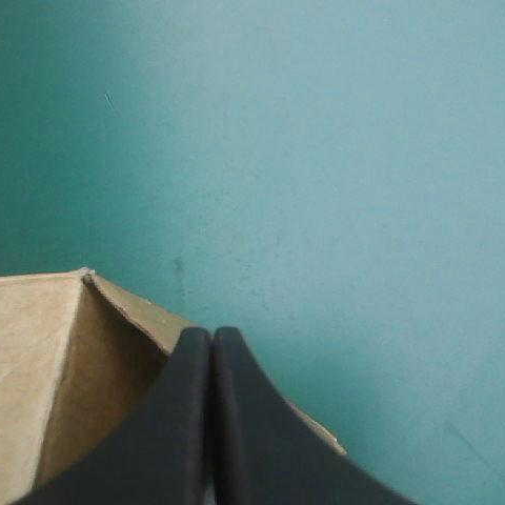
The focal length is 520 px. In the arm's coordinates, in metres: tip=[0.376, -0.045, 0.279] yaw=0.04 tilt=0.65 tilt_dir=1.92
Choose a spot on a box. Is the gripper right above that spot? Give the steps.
Box: at (3, 376)
Spot straight below the gripper: (281, 363)
Error right in the image ≈ -0.060 m
Error up in the image ≈ -0.005 m
Image right, in the arm's axes = (cos(yaw), sin(yaw)) = (cos(0.04), sin(0.04)) = (0.999, 0.040)
Image up, in the arm's axes = (-sin(yaw), cos(yaw)) = (-0.040, 0.999)
Move = error right · image right + error up · image up = -0.060 · (0.999, 0.040) + (-0.005) · (-0.040, 0.999) = (-0.060, -0.007) m
New position = tip + move = (0.376, -0.045) + (-0.060, -0.007) = (0.316, -0.052) m
Length of the move = √((-0.060)² + (-0.007)²) = 0.060 m
Lined up (within 0.02 m)? 0.060 ≥ 0.02, so no
